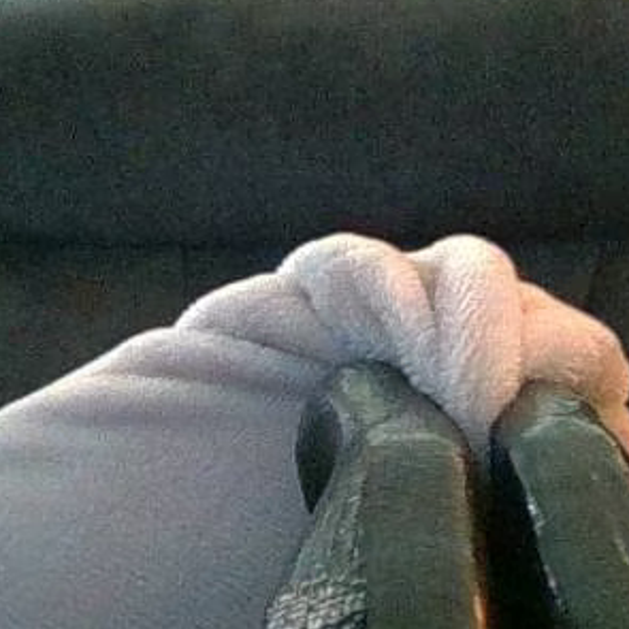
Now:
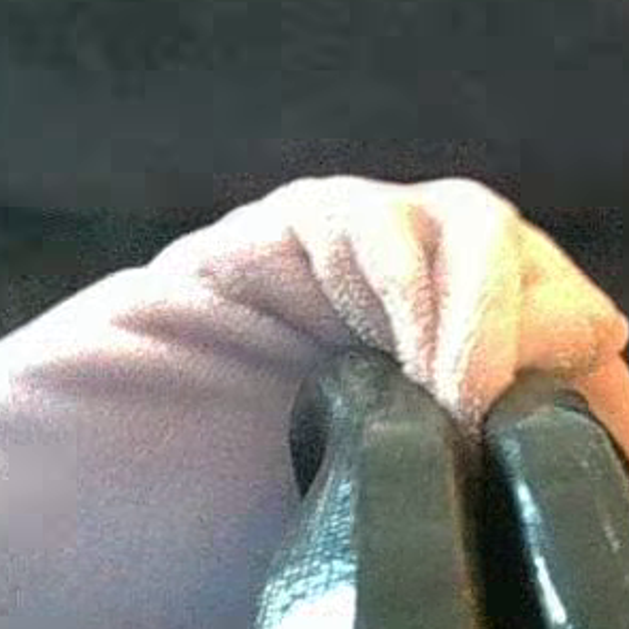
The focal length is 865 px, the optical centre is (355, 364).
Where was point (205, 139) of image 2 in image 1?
[336, 183]
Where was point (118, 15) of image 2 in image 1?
[273, 100]
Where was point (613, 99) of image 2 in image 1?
[628, 133]
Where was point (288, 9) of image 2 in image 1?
[397, 88]
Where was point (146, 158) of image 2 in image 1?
[290, 200]
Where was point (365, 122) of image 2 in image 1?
[454, 162]
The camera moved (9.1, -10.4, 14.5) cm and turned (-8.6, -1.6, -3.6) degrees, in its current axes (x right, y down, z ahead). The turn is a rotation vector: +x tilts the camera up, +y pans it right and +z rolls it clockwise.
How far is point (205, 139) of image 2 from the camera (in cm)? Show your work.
Same point in image 1: (336, 183)
Lens distortion: small
Without the rotation = (336, 183) rotated by (8.6, 1.6, 3.6) degrees = (376, 42)
Parallax in x = 376 − 205 = 171 px
Pixels from centre = 376 − 355 = 21 px
Depth = (focal length × move right − pixels from centre × move ahead) ÷ parallax = (865 × 9.1 − 21 × 14.5) ÷ 171 = (7871.5 − 304.5) ÷ 171 = 7567 ÷ 171 = 44.3 cm
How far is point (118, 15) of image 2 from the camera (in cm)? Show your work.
Same point in image 1: (273, 100)
Lens distortion: small
Without the rotation = (273, 100) rotated by (8.6, 1.6, 3.6) degrees = (315, -53)
Parallax in x = 315 − 118 = 197 px
Pixels from centre = 315 − 355 = -40 px
Depth = (focal length × move right − pixels from centre × move ahead) ÷ parallax = (865 × 9.1 − (-40) × 14.5) ÷ 197 = (7871.5 − (-580)) ÷ 197 = 8451.5 ÷ 197 = 42.9 cm
